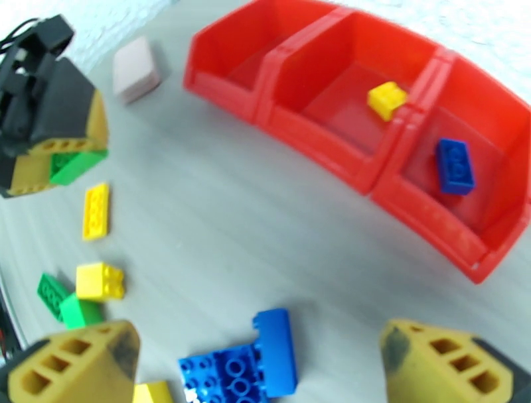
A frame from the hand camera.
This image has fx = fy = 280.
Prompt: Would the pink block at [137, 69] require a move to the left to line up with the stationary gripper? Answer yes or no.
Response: No

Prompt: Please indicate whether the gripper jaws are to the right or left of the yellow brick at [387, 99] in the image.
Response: left

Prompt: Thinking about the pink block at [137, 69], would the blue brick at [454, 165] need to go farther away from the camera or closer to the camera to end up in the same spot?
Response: farther

